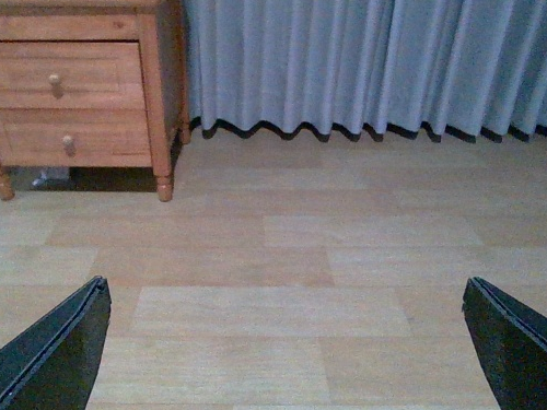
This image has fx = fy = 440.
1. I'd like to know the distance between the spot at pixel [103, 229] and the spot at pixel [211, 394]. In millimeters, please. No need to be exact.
About 522mm.
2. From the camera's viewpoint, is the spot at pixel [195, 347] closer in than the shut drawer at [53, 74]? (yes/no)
Yes.
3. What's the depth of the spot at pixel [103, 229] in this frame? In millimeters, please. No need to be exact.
About 1022mm.
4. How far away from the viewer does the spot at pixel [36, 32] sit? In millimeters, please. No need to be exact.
About 846mm.
